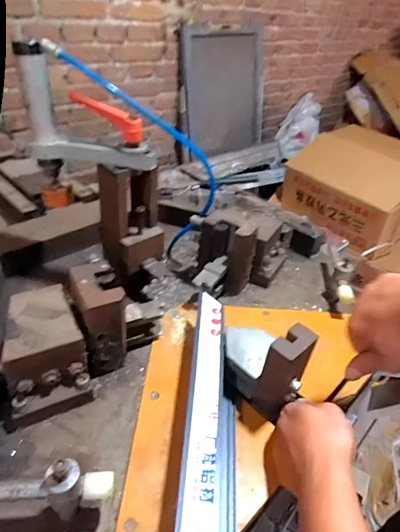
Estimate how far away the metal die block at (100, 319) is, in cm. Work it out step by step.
Endpoints: (88, 263), (117, 369)
Real size ≈ 14.3 cm
Size in pixels = √((117 - 88)² + (369 - 263)²) = 110 px
Focal length ≈ 370 px
Distance from the camera = focal length · real size / size in pixels = 370 · 14.3 / 110 = 48.1 cm
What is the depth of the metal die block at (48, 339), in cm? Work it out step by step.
Endpoints: (36, 289), (36, 381)
Real size ≈ 11.1 cm
Size in pixels = 381 - 289 = 92 px
Distance from the camera = focal length · real size / size in pixels = 370 · 11.1 / 92 = 44.6 cm
